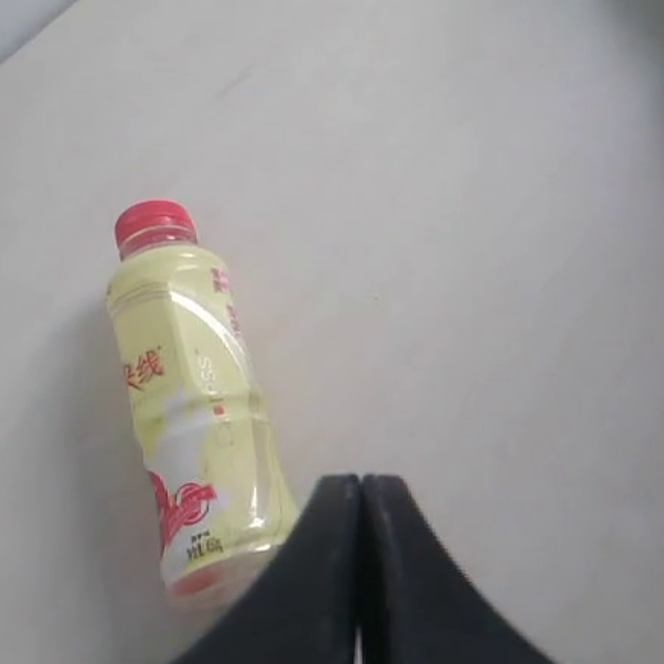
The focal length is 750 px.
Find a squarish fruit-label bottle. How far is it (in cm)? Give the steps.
Position in the image: (226, 506)
Edge pixels: (132, 412), (258, 387)
Size in the image = √((258 − 132)² + (412 − 387)²) = 128 px
Actual size ≈ 5.7 cm
Distance = focal length × actual size / size in the image = 750 × 5.7 / 128 = 33.4 cm
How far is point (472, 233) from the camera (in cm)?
43.0
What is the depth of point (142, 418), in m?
0.339
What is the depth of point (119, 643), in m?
0.348
